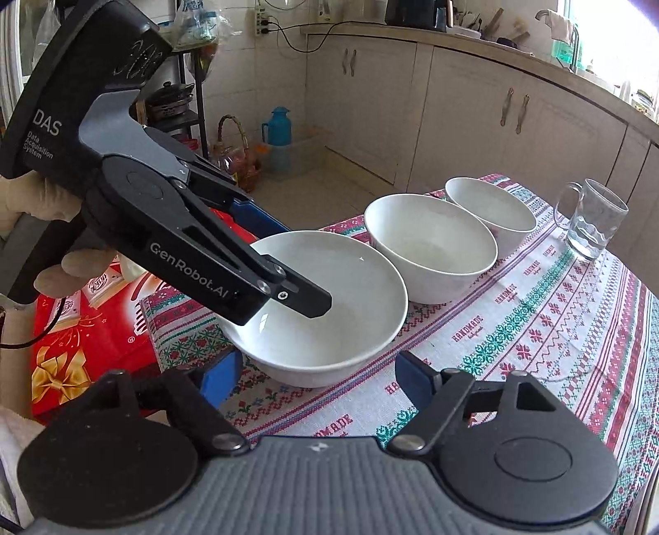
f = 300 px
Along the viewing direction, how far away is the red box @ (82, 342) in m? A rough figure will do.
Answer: 0.33
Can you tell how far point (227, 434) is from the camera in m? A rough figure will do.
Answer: 0.06
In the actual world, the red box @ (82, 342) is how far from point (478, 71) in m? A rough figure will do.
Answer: 1.25
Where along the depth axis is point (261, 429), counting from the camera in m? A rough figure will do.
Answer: 0.16
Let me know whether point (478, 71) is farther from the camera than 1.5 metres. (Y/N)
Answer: N
